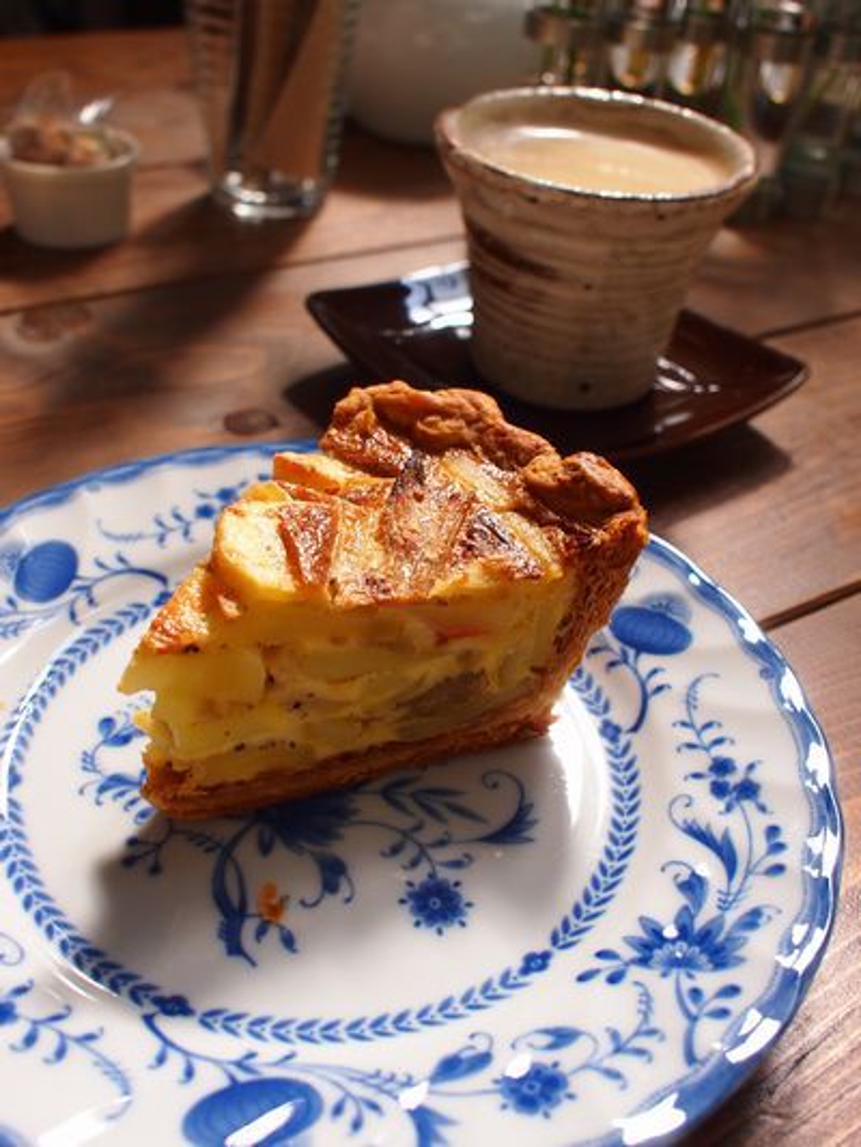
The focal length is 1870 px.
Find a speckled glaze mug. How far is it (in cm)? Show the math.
Position in the image: (582, 246)
Endpoints: (556, 405), (605, 91)
Apparent span = √((605 - 556)² + (405 - 91)²) = 318 px
True span ≈ 9.0 cm
Depth = focal length × true span / apparent span = 1870 × 9.0 / 318 = 52.9 cm
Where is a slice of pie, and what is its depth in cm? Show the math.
Position in the image: (379, 603)
Endpoints: (147, 754), (608, 465)
Apparent span = √((608 - 147)² + (754 - 465)²) = 544 px
True span ≈ 12.2 cm
Depth = focal length × true span / apparent span = 1870 × 12.2 / 544 = 41.9 cm
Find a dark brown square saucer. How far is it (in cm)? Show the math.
Position in the image: (631, 431)
Endpoints: (313, 315), (791, 392)
Apparent span = √((791 - 313)² + (392 - 315)²) = 484 px
True span ≈ 14.6 cm
Depth = focal length × true span / apparent span = 1870 × 14.6 / 484 = 56.4 cm
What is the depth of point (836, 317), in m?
0.65
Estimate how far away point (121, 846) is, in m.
0.40
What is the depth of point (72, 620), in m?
0.45
